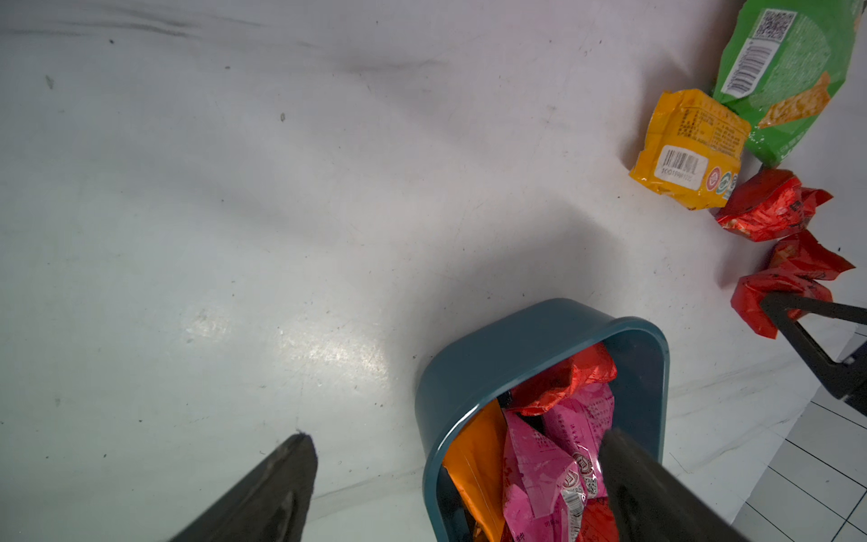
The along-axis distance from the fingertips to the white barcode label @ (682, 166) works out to five inches.
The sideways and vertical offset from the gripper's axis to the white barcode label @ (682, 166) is six inches right and two inches up.
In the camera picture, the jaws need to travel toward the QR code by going up.
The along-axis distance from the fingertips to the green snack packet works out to six inches.
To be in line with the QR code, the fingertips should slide eight inches right.
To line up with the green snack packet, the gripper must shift right.
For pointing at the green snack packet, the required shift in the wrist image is up.
